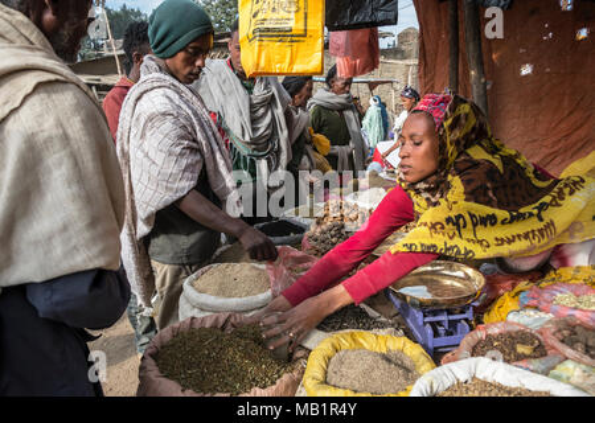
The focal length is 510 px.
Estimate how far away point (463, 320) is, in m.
1.522
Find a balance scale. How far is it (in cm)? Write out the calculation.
Pixel: (438, 303)
Opposite edges: (423, 348), (452, 262)
Span in pixels = √((452 - 423)² + (348 - 262)²) = 91 px
Real span ≈ 27.4 cm
Depth = focal length × real span / span in pixels = 510 × 27.4 / 91 = 153.6 cm
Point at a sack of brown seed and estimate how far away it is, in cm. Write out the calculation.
Pixel: (214, 361)
Opposite edges: (143, 357), (303, 368)
Span in pixels = √((303 - 143)² + (368 - 357)²) = 160 px
Real span ≈ 41.6 cm
Depth = focal length × real span / span in pixels = 510 × 41.6 / 160 = 132.6 cm
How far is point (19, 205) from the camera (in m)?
0.901
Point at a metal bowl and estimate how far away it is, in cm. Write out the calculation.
Pixel: (439, 286)
Opposite edges: (392, 290), (484, 282)
Span in pixels = √((484 - 392)² + (290 - 282)²) = 92 px
Real span ≈ 31.2 cm
Depth = focal length × real span / span in pixels = 510 × 31.2 / 92 = 173.0 cm
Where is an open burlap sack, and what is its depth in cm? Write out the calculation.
Pixel: (175, 389)
Opposite edges: (142, 358), (303, 372)
Span in pixels = √((303 - 142)² + (372 - 358)²) = 162 px
Real span ≈ 40.0 cm
Depth = focal length × real span / span in pixels = 510 × 40.0 / 162 = 125.9 cm
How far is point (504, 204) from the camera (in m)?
1.558
